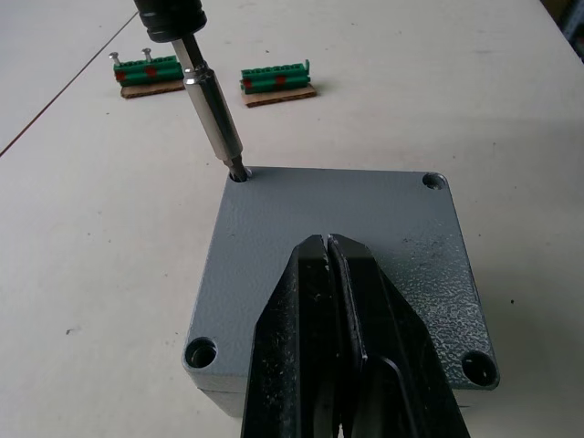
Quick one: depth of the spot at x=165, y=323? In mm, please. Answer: 156
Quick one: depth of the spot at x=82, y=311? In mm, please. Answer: 160
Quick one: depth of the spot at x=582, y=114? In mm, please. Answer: 238
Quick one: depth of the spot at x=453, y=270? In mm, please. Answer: 103
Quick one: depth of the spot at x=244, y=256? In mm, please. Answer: 107
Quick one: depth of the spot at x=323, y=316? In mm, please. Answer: 66
